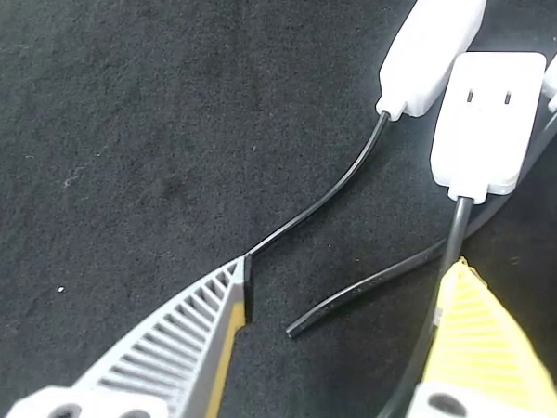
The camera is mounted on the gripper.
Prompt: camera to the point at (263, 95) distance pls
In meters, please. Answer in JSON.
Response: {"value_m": 0.194}

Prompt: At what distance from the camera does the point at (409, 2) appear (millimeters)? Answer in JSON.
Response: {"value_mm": 195}

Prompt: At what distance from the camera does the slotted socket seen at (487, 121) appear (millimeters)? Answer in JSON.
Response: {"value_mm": 148}

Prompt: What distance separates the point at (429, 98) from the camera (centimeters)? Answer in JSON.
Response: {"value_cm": 16.3}

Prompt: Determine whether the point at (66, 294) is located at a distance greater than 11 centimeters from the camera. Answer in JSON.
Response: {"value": true}

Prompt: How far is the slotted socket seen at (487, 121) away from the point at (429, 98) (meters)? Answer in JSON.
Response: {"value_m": 0.024}

